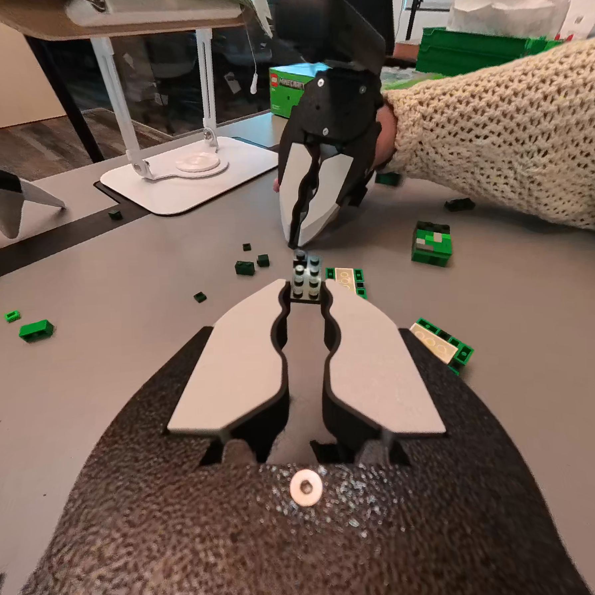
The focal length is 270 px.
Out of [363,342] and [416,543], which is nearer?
[416,543]

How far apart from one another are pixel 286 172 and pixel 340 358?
23.2 cm

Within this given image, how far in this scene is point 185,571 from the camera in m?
0.040

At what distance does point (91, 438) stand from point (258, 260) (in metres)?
0.173

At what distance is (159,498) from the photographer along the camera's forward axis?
1.88 inches

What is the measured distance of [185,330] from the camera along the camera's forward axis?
20.9 cm

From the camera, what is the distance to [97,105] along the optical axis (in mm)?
2967

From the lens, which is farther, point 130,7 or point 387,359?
point 130,7

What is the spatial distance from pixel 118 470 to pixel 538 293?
0.315 m

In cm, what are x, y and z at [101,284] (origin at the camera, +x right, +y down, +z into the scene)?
(-17.3, -1.1, 24.1)

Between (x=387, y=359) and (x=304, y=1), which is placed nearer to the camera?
(x=387, y=359)

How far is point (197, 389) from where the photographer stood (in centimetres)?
7.2

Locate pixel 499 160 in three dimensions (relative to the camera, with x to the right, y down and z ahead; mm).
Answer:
(197, -133, 259)

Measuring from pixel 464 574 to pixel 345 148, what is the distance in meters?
0.272

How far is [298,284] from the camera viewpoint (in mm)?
141

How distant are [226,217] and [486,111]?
275 millimetres

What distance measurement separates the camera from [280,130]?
1.733 feet

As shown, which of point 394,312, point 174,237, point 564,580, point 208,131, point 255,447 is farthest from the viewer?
point 208,131

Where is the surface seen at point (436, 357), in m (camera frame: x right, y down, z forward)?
(0.043, 0.019, 0.082)

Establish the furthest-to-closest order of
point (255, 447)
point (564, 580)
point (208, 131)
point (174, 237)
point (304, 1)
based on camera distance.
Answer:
point (208, 131), point (174, 237), point (304, 1), point (255, 447), point (564, 580)

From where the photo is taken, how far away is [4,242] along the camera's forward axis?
0.281m

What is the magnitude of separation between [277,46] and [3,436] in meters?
4.009

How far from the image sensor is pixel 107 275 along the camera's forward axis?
0.250 metres
